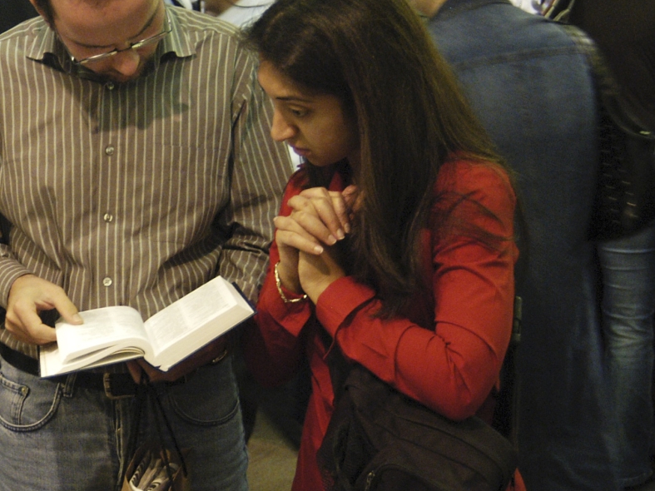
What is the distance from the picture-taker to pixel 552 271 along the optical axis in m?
1.82

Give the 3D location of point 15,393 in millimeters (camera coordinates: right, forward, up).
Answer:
(-584, 1586, -277)

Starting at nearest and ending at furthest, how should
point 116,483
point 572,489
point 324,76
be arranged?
1. point 324,76
2. point 116,483
3. point 572,489

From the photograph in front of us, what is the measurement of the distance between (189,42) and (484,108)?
1.96 ft

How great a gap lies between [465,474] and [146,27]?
0.90 meters

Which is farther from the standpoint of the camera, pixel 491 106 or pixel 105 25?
pixel 491 106

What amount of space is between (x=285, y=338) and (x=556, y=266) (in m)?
0.63

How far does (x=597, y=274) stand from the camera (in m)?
3.09

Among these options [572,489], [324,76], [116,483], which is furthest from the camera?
[572,489]

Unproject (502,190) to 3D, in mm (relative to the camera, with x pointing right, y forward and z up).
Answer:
(267, 1375, 84)

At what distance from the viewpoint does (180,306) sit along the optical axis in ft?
4.92

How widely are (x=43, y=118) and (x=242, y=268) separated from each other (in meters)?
0.45

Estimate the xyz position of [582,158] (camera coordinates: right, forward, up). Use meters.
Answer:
(0.51, 1.81, 0.17)

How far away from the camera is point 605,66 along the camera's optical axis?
1845 mm

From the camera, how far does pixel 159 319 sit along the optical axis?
1.48 metres

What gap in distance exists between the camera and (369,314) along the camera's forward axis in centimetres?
136

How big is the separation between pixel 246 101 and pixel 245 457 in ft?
2.33

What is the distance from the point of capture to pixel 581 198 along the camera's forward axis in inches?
72.0

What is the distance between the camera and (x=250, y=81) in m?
1.61

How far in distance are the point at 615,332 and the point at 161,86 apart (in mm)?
2053

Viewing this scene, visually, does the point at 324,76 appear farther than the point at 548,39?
No

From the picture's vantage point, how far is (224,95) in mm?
1591
